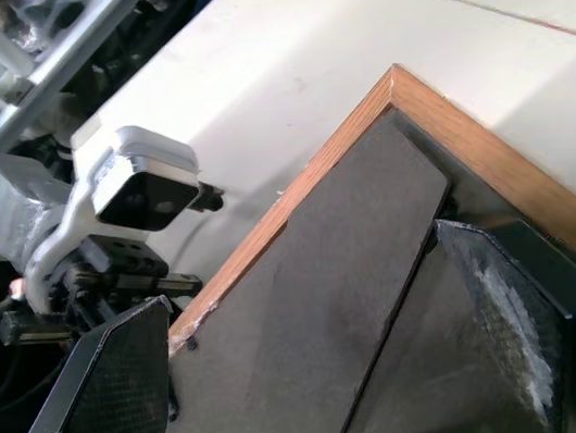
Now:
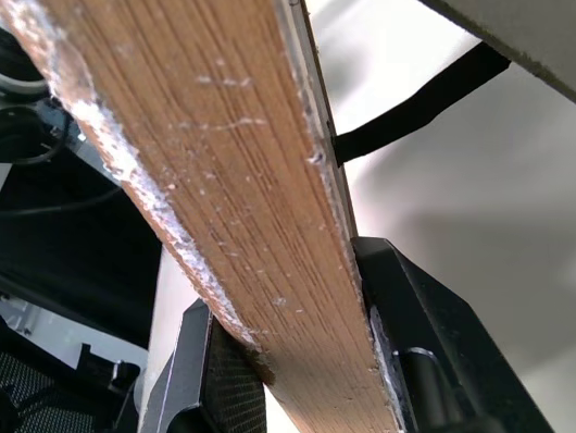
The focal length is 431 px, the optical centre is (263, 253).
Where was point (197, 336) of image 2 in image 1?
on the gripper
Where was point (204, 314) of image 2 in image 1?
on the gripper
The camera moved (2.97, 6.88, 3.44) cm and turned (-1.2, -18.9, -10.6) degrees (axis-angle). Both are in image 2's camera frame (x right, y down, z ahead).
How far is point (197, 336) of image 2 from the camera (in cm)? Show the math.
In image 1: it moves with the camera, so can't triangulate
Estimated depth ≈ 7.4 cm
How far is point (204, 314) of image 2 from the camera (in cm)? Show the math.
In image 1: it moves with the camera, so can't triangulate
Estimated depth ≈ 7.8 cm
